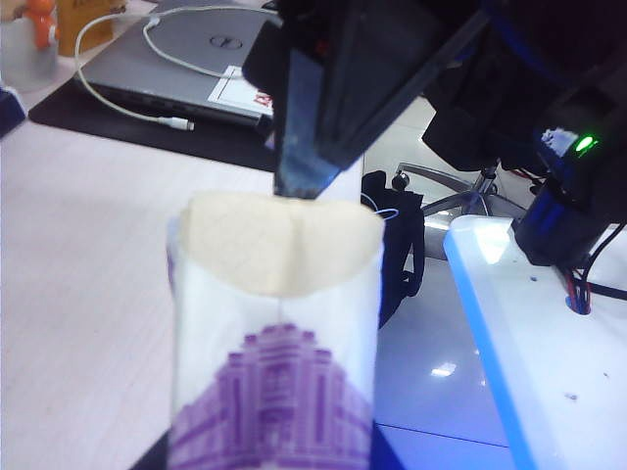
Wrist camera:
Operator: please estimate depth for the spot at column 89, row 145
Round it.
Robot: About 39 centimeters
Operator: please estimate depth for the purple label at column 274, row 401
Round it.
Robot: About 8 centimeters
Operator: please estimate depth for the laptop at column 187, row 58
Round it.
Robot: About 49 centimeters
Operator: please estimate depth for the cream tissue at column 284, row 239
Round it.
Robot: About 9 centimeters
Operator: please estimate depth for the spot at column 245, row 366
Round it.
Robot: About 8 centimeters
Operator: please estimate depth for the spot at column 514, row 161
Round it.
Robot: About 111 centimeters
